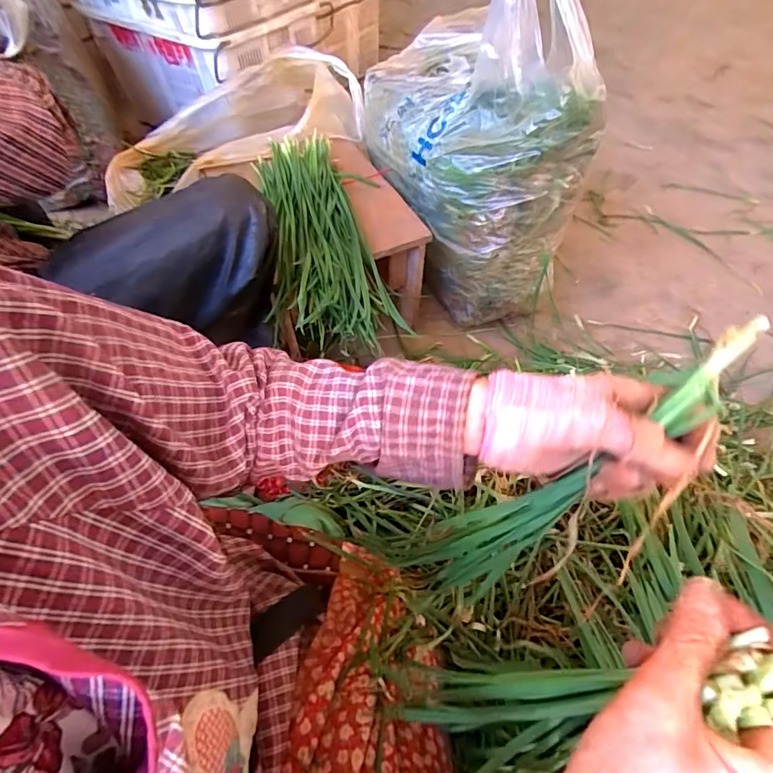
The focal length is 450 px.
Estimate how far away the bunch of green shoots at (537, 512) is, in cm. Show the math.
Edge pixels: (436, 577), (769, 321)
True span: about 29.5 cm
Span in the image = sqrt((769 - 436)^2 + (577 - 321)^2) = 420 px
Depth = focal length * true span / span in the image = 450 * 29.5 / 420 = 31.6 cm
